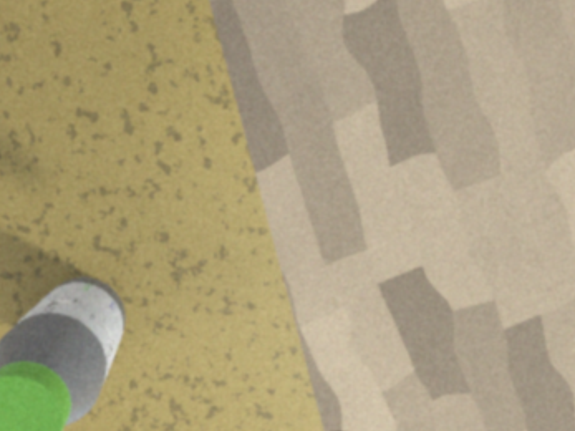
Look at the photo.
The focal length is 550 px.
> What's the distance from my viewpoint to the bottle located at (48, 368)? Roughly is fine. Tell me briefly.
Approximately 0.17 meters.
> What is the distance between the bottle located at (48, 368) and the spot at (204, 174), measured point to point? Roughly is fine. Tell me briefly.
Roughly 0.14 meters.
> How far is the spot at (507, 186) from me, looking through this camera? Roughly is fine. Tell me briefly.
About 0.31 meters.
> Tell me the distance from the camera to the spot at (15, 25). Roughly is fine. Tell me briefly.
Estimated at 0.26 meters.
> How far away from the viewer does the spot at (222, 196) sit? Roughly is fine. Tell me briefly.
Roughly 0.29 meters.
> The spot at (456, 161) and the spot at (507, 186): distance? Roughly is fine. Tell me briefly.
0.03 meters
